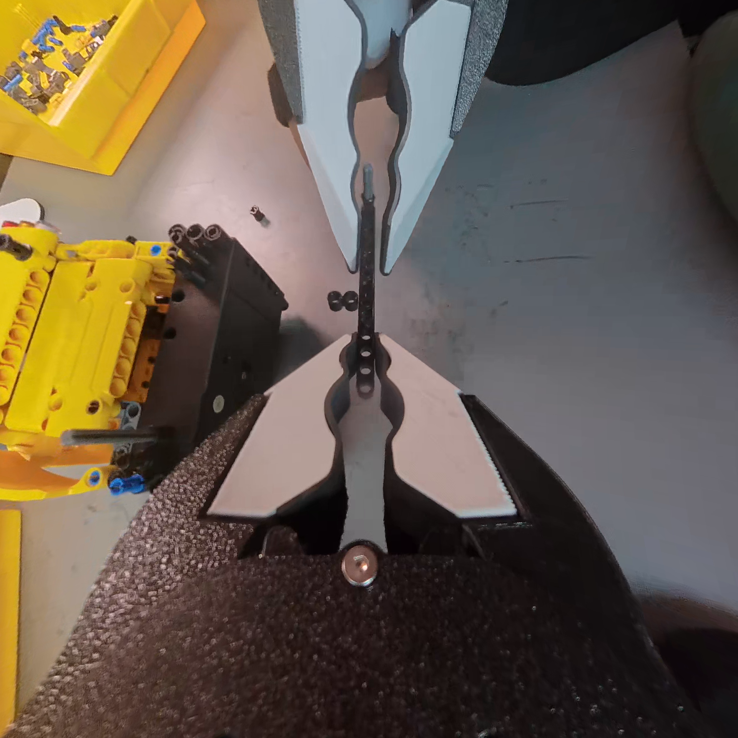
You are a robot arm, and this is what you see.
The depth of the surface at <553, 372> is 155 mm.
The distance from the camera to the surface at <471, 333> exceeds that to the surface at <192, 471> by 98 mm.
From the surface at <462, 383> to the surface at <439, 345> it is 25 mm.
